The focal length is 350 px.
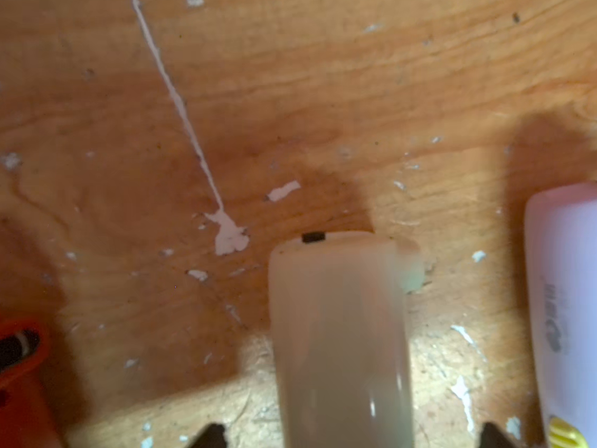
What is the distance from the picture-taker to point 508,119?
10.8cm

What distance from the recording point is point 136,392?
0.11 m

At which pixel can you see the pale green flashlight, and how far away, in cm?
(338, 361), 7.9 cm

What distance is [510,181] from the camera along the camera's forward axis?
11.1cm

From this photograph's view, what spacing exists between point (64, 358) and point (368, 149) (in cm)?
10.6

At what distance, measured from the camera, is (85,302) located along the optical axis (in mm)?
111

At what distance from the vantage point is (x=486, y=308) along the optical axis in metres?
0.12

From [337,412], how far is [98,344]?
0.244 feet

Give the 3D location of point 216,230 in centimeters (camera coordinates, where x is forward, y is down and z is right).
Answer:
(10.9, 0.2, -2.3)

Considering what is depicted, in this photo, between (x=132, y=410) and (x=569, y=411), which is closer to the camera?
(x=569, y=411)

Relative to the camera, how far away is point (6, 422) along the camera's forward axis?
0.297ft

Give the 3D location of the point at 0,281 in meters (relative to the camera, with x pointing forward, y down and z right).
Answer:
(0.109, 0.015, -0.080)

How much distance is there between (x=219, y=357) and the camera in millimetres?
114

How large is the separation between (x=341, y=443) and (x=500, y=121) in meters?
0.10

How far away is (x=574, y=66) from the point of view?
0.350 ft

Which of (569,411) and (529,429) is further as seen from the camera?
(529,429)

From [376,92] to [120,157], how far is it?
2.93 inches
